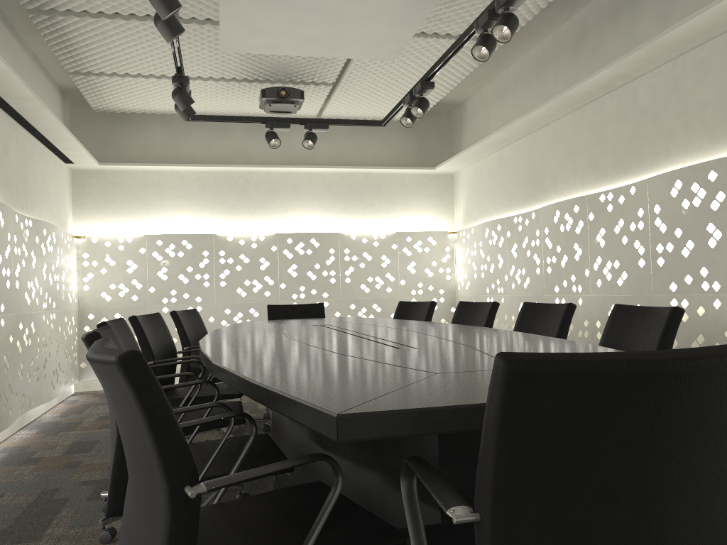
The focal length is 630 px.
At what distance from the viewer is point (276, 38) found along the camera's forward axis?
3261 millimetres

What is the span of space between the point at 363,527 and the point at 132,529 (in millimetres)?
412

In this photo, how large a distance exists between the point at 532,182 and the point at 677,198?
173 cm

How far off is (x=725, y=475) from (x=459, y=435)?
519mm

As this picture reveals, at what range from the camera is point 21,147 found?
430 cm

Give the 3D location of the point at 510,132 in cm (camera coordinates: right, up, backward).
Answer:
(114, 108, -487)

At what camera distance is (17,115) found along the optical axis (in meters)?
4.01

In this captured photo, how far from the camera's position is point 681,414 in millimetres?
766

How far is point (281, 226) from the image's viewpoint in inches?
243

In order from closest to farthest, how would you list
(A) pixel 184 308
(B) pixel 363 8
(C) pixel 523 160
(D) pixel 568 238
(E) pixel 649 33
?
1. (B) pixel 363 8
2. (E) pixel 649 33
3. (D) pixel 568 238
4. (C) pixel 523 160
5. (A) pixel 184 308

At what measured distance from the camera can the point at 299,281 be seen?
605cm

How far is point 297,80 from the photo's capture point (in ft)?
16.1

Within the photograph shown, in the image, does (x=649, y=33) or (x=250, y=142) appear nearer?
(x=649, y=33)

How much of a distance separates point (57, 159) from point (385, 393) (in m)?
5.05

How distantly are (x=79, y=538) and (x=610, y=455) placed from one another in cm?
205

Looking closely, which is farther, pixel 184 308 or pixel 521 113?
pixel 184 308

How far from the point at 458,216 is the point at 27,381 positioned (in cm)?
415

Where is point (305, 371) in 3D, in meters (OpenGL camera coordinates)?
(-0.13, -0.22, -1.41)

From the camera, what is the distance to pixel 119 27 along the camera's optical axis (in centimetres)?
385

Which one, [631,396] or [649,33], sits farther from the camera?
[649,33]

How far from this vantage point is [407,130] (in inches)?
255

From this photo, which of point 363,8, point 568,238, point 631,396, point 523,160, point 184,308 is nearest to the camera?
point 631,396

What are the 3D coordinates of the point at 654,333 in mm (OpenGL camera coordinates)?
(912, -190, -1975)
